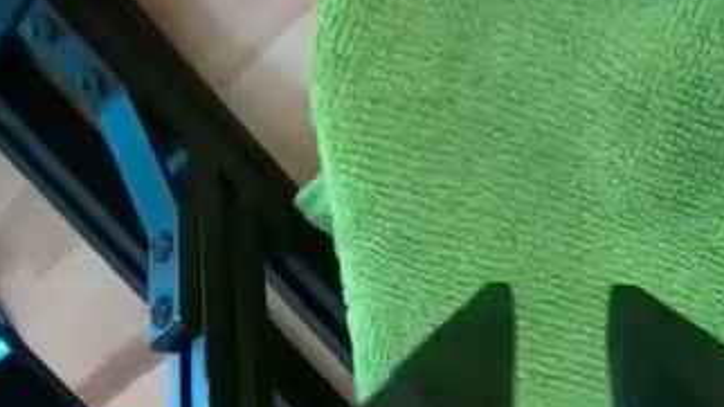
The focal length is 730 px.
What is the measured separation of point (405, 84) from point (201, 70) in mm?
140

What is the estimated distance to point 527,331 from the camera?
0.141 metres

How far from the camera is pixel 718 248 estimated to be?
0.402 feet

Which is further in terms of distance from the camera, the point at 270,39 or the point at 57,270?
the point at 57,270

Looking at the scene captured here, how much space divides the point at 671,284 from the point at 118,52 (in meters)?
0.181

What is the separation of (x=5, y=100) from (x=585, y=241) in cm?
21.8

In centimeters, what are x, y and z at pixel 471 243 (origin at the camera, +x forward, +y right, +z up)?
(14.0, 2.1, -0.8)

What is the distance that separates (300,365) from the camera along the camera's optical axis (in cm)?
28.0

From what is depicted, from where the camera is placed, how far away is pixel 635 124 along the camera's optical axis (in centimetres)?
12.1

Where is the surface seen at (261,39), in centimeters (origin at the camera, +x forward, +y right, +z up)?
(23.9, -3.0, 5.2)

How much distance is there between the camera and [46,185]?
0.932ft

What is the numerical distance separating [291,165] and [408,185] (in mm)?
123

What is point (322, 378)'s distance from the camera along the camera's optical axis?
0.283 meters

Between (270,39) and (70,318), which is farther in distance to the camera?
(70,318)

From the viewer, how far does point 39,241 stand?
33.9 cm

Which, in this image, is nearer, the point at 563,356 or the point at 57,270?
the point at 563,356

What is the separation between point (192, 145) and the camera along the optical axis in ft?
0.779
